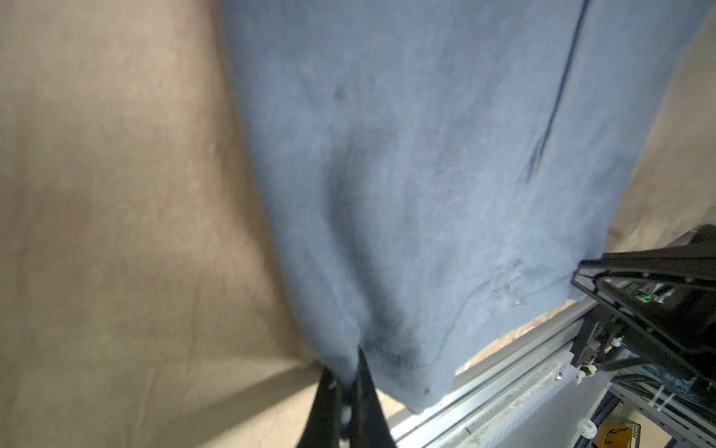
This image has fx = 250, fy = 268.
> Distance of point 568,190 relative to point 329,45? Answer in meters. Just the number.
0.122
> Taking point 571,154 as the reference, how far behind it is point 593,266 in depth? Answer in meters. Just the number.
0.053
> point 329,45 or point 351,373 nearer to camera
point 329,45
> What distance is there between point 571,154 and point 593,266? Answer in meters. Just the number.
0.096
